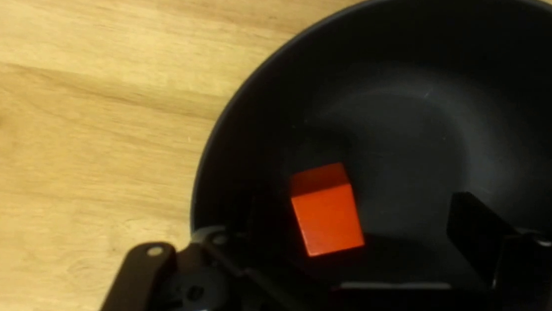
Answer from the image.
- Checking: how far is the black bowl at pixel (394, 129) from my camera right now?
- Measured from the camera, the black bowl at pixel (394, 129) is 18.6 cm away.
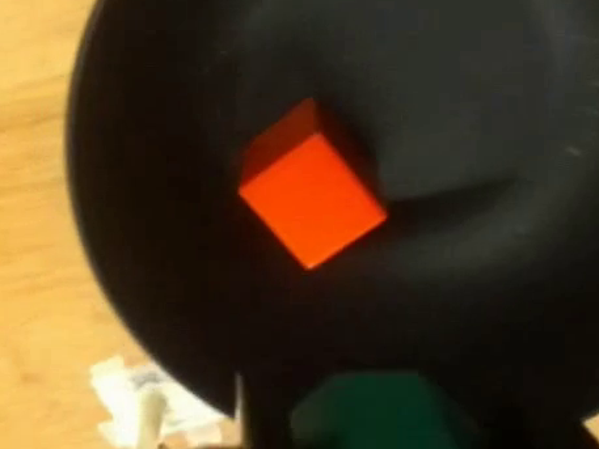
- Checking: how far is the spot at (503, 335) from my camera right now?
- Measured from the camera, the spot at (503, 335) is 29.1 cm away.
